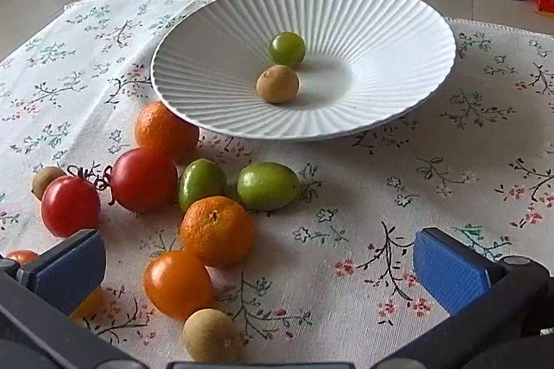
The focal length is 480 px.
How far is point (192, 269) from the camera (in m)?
0.213
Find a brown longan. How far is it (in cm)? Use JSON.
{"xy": [278, 84], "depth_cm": 31.6}
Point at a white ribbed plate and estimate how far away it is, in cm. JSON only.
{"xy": [377, 81], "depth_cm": 31.5}
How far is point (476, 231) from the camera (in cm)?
23.0
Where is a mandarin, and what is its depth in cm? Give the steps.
Pixel: (217, 230)
Endpoints: (187, 208), (248, 254)
Apparent size = √((248 − 187)² + (254 − 208)²) = 76 px
Real size ≈ 3.8 cm
Depth = focal length × real size ÷ apparent size = 480 × 3.8 ÷ 76 = 24.0 cm
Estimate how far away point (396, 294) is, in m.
0.213
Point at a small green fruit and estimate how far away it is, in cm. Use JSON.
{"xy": [287, 49], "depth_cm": 34.4}
